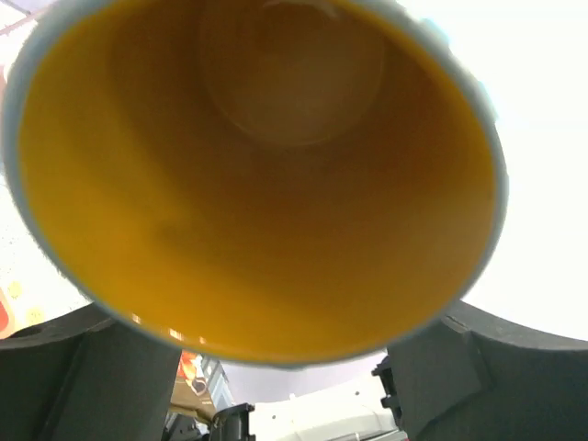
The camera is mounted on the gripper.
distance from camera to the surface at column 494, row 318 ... 0.086m
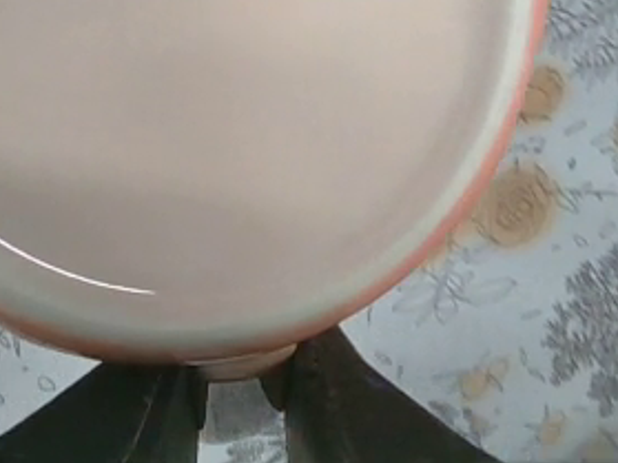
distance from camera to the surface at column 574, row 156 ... 0.308m
